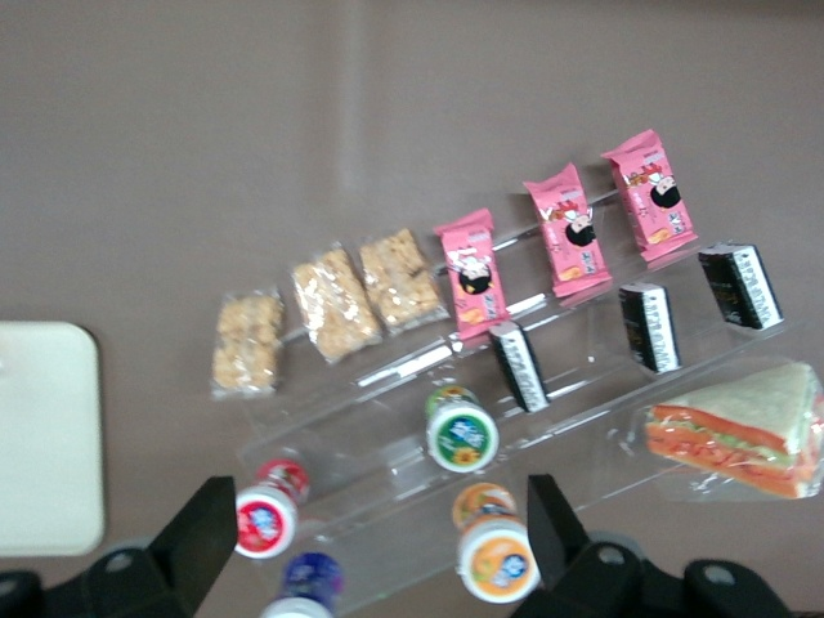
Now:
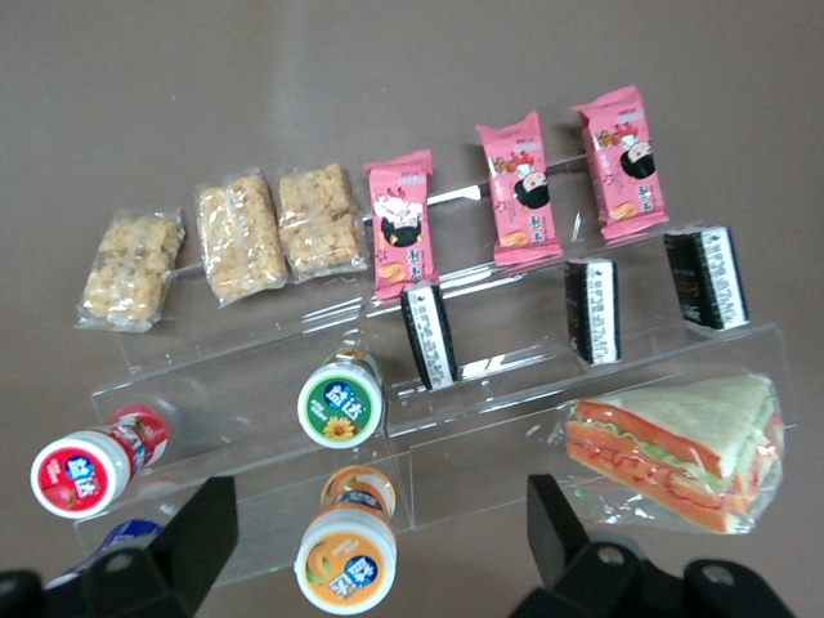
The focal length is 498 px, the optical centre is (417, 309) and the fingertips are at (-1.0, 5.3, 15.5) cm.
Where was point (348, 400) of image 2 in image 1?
[470, 432]
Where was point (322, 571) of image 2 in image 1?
[485, 570]
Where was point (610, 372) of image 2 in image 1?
[675, 378]
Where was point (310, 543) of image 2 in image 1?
[472, 550]
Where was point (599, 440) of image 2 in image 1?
[677, 436]
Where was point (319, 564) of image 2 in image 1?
[482, 565]
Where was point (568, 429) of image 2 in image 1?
[648, 429]
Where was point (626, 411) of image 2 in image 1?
[698, 410]
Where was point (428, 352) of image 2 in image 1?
[522, 382]
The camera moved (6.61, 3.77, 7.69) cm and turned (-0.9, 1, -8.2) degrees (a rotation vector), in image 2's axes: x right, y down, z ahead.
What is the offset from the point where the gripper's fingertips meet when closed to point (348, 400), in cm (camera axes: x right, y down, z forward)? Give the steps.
In image 1: (470, 432)
Lens distortion: small
With the camera's turn undone = (470, 432) rotated by (0.9, -1, 8.2) degrees = (444, 429)
Parallax in x = 444 - 348 = 96 px
Pixels from centre = 444 - 417 = 27 px
Depth = (focal length · move right - pixels from centre · move ahead) / parallax = (498 · 6.61 - 27 · 7.69) / 96 = (3291.78 - 207.63) / 96 = 3084.15 / 96 = 32.1 cm
Right of the camera = (x - centre x) · depth / focal length = (348 - 417) · 32.1 / 498 = -4.4 cm
Down from the camera = (y - centre y) · depth / focal length = (400 - 309) · 32.1 / 498 = 5.9 cm
Offset = (right, down, depth) - fingertips = (-4.4, 5.9, 32.1) - (-1.0, 5.3, 15.5) = (-3.4, 0.6, 16.6) cm
Between the fingers? no
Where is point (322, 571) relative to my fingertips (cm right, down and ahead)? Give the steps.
In image 1: (485, 570)
Lens distortion: small
With the camera's turn undone = (485, 570) rotated by (0.9, -1, 8.2) degrees = (439, 566)
Parallax in x = 439 - 322 = 117 px
Pixels from centre = 439 - 417 = 22 px
Depth = (focal length · move right - pixels from centre · move ahead) / parallax = (498 · 6.61 - 22 · 7.69) / 117 = (3291.78 - 169.18) / 117 = 3122.6 / 117 = 26.7 cm
Right of the camera ≈ -5.2 cm
Down from the camera ≈ 14.2 cm
Offset = (right, down, depth) - fingertips = (-5.2, 14.2, 26.7) - (-1.0, 5.3, 15.5) = (-4.2, 8.9, 11.2) cm
Between the fingers? no
